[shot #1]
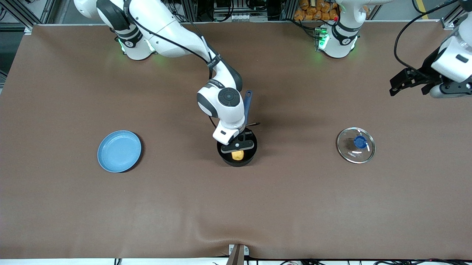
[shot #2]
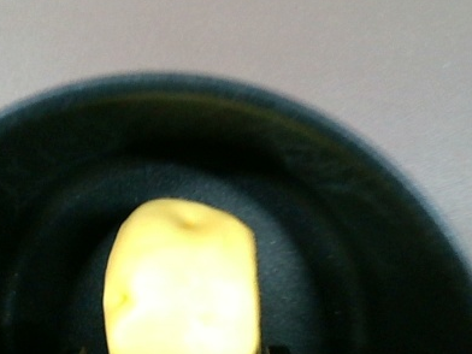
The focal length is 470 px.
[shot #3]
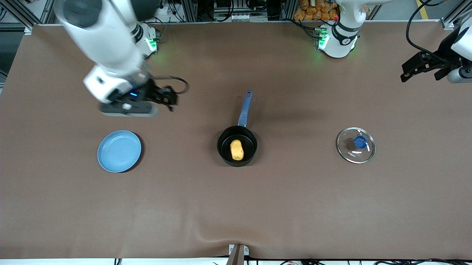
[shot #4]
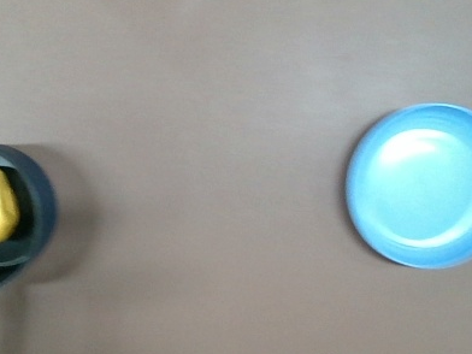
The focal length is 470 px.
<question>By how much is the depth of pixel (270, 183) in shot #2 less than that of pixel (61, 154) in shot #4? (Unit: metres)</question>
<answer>0.369</answer>
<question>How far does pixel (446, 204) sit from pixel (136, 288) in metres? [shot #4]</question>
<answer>0.397</answer>
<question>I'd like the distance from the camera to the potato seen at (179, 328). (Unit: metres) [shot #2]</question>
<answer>0.143</answer>
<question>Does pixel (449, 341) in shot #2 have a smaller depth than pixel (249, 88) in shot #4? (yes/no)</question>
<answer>Yes</answer>
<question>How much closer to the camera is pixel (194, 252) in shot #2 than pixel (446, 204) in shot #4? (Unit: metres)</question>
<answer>0.435</answer>
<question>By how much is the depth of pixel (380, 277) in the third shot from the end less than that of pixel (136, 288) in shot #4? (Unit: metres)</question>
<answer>0.408</answer>
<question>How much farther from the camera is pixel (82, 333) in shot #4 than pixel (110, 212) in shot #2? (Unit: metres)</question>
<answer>0.380</answer>
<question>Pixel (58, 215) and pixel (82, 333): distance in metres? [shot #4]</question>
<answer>0.155</answer>
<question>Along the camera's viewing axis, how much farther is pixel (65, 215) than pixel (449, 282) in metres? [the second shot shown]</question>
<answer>0.078</answer>
